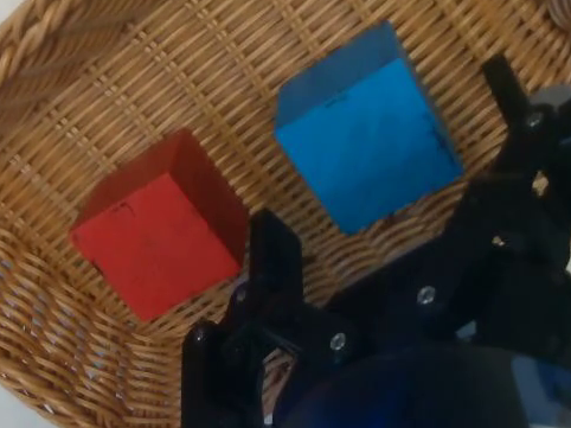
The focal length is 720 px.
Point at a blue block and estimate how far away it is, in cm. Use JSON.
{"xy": [360, 128], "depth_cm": 24.3}
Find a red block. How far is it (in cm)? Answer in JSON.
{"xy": [162, 227], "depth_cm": 26.7}
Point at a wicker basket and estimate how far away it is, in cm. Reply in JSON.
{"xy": [128, 49], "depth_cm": 29.0}
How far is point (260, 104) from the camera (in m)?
0.30
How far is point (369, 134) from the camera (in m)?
0.24
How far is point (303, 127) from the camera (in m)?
0.24
